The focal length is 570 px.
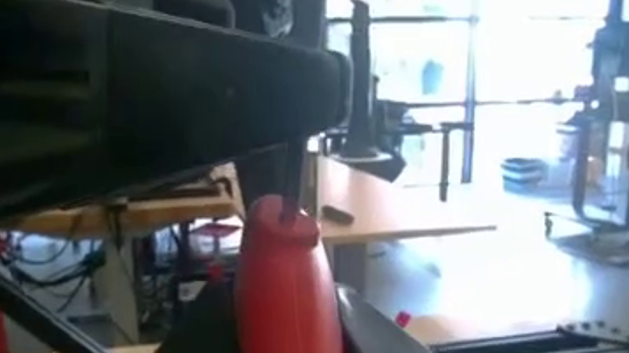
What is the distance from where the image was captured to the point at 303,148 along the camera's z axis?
0.309 feet

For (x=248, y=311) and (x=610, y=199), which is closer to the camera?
(x=248, y=311)

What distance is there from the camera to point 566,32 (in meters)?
4.576

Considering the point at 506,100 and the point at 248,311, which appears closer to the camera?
the point at 248,311

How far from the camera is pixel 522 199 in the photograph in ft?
15.504

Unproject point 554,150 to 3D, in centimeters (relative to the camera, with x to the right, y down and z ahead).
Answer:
(181.9, -19.3, 464.2)

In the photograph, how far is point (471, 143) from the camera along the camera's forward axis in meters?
4.805

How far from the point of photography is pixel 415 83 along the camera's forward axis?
4734 millimetres

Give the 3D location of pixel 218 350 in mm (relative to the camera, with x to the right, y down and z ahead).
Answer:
(-13, 23, 74)

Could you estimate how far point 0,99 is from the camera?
9.3 centimetres

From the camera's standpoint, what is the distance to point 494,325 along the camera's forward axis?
2.301 feet

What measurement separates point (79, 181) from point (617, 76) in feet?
14.056

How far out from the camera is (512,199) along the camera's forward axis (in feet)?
15.606

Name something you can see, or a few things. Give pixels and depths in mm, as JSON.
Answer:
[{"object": "screwdriver", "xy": [290, 341], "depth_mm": 77}]

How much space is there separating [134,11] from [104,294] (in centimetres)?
190.7

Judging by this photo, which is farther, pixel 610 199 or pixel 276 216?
pixel 610 199

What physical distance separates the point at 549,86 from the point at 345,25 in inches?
71.91

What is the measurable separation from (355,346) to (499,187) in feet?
16.232
